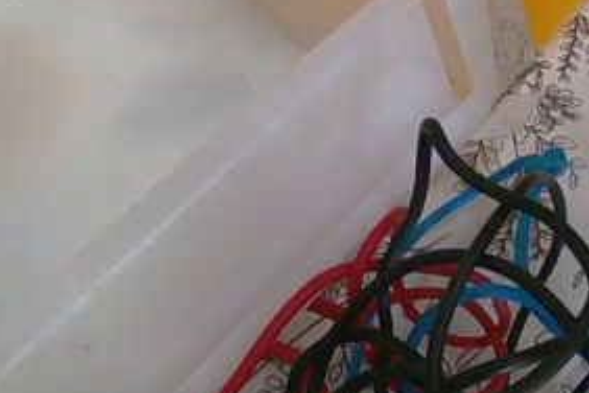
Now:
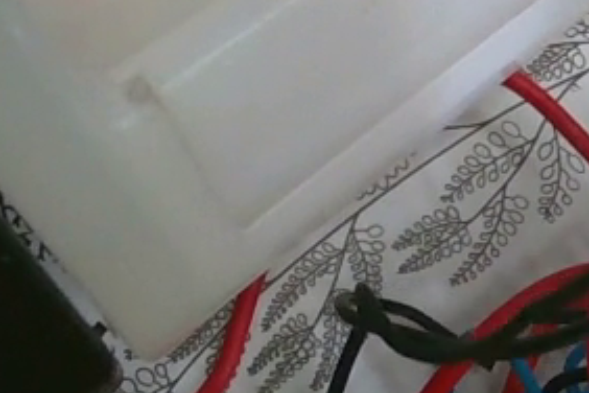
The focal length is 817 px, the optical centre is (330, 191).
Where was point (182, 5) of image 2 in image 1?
out of view
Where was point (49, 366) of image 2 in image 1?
out of view
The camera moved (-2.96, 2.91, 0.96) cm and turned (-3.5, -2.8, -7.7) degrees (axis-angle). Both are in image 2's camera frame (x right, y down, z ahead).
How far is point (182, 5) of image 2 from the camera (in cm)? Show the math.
In image 1: out of view, so can't triangulate
Depth ~ 12.6 cm
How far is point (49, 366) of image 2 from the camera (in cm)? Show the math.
In image 1: out of view, so can't triangulate
Depth ~ 7.7 cm
